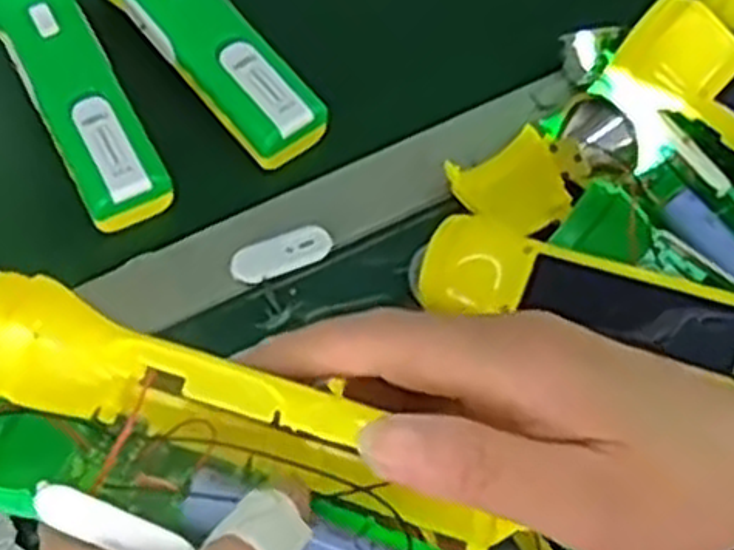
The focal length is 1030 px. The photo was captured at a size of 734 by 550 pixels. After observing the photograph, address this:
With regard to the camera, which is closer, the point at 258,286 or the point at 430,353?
the point at 430,353

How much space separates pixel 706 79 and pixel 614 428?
256 millimetres

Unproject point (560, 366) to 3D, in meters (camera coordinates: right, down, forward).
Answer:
(0.050, 0.024, 0.275)

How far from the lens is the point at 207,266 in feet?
1.62

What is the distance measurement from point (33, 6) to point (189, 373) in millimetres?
327

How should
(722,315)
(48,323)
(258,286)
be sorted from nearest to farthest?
1. (48,323)
2. (722,315)
3. (258,286)

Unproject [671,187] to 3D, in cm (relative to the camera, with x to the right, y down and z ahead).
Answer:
(13.8, -4.0, 48.6)

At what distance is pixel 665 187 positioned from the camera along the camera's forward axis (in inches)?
19.21

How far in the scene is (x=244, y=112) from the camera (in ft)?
1.69

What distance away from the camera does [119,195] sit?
1.588 ft

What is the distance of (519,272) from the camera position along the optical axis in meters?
0.46

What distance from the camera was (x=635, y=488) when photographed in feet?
0.88

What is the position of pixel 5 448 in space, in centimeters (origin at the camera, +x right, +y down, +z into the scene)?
(-11.1, 5.3, 30.5)

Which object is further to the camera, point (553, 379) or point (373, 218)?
point (373, 218)

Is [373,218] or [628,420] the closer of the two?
[628,420]

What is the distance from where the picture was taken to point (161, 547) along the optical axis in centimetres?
27.9

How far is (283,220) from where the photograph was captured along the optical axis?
508mm

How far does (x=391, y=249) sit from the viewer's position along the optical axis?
1.649ft

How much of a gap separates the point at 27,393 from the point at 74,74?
256 mm

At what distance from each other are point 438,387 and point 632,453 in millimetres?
52

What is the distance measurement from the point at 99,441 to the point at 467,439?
0.11 m

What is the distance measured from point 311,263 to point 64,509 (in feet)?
0.77

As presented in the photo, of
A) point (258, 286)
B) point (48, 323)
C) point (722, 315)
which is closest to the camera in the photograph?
point (48, 323)
